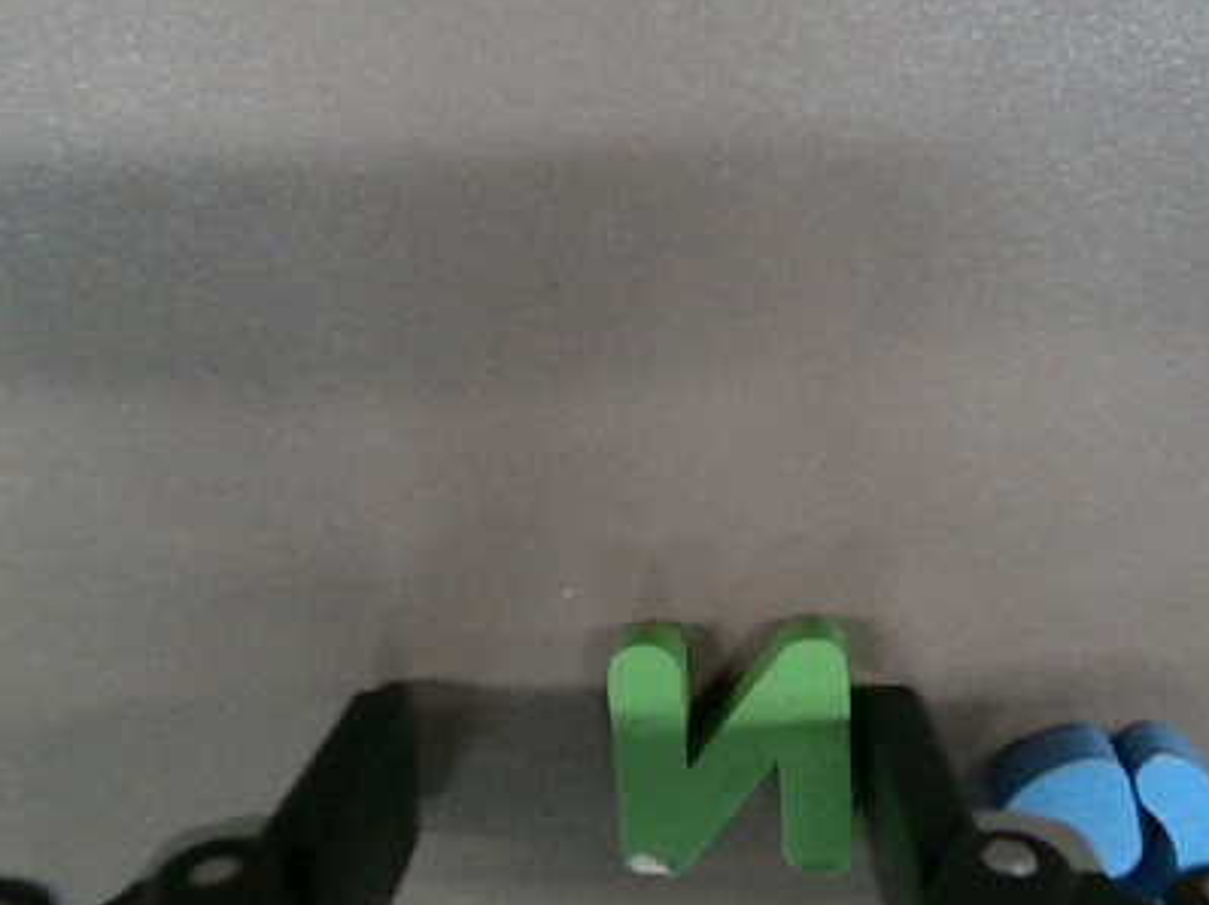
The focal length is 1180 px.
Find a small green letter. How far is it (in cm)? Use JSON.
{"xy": [788, 715], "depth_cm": 14.1}
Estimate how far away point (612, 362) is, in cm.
14.4
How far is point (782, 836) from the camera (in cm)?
15.4
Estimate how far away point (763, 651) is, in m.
0.15
